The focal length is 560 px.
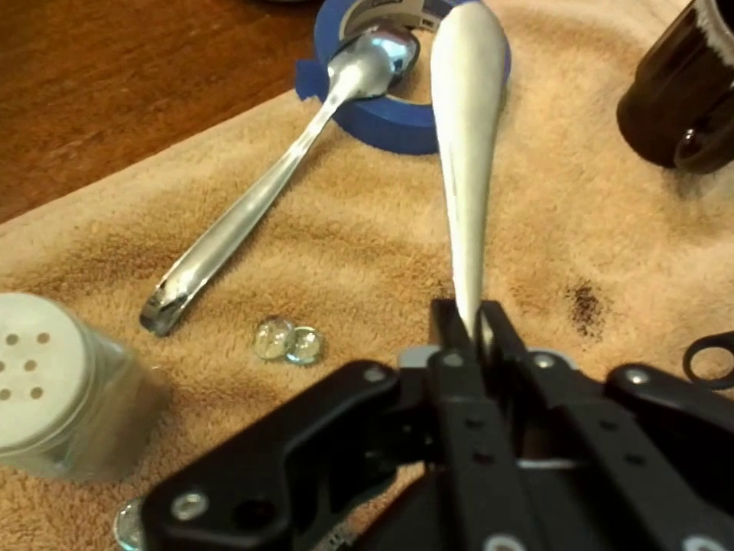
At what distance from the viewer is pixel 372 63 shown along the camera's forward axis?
293 mm

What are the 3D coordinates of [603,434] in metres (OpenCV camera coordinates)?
(0.040, 0.027, 0.095)

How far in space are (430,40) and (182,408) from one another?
251mm

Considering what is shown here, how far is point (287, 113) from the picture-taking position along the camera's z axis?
0.30m

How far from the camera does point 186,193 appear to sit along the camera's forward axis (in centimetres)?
26.7

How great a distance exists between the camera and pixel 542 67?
0.35 metres

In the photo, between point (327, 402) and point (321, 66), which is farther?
point (321, 66)

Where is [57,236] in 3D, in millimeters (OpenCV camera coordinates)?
(-138, -17, 250)

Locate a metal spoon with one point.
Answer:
(470,153)

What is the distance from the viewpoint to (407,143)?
11.70 inches

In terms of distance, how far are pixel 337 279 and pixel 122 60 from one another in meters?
0.17

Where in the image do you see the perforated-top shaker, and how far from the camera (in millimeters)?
[36, 387], 139 millimeters

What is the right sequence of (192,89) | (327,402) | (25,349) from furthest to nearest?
(192,89), (25,349), (327,402)

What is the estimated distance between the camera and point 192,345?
250mm

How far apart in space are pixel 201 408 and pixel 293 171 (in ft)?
0.40

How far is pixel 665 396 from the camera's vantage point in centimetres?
11.4

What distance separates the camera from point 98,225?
25.2 cm

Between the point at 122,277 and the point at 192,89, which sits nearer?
the point at 122,277

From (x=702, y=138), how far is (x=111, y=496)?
1.043ft
